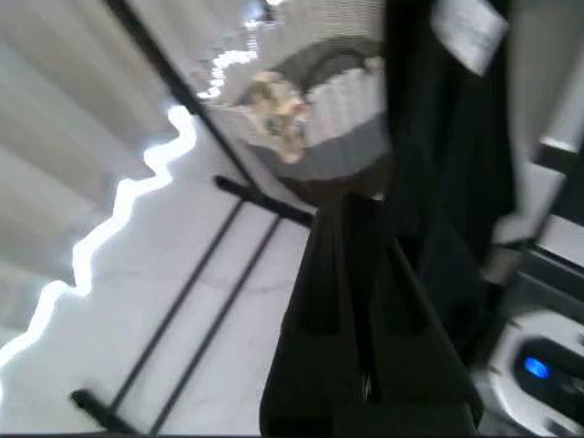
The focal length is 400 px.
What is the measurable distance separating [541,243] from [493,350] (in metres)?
0.146

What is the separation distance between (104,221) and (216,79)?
0.681m

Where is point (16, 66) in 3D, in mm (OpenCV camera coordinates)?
(-651, -362, 964)

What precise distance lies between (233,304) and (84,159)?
0.638m

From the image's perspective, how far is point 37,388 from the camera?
3.723 ft

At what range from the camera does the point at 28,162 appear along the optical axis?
105.7 centimetres

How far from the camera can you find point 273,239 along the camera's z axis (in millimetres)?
1141

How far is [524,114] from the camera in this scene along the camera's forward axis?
109.3 centimetres

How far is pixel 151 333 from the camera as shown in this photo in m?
1.117

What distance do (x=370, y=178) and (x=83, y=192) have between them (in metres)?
0.858

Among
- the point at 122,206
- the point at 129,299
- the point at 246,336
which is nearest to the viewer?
the point at 246,336

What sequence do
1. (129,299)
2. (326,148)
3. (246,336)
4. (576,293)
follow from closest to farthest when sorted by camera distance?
(576,293) < (326,148) < (246,336) < (129,299)

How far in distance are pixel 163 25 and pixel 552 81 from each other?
1191mm

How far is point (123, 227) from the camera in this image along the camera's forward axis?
130.9 centimetres

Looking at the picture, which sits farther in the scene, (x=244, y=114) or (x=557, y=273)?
(x=244, y=114)

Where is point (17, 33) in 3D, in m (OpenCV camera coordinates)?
(-0.634, -0.430, 0.942)

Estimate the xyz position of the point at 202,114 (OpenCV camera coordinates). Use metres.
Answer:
(-0.182, -0.217, 0.831)

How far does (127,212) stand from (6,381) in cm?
58.8

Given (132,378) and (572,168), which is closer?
(572,168)

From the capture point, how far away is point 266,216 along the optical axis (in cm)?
118.0

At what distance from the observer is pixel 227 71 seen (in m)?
0.931

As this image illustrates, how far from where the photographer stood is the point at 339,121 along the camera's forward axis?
2.632ft

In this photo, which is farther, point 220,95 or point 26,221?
point 26,221
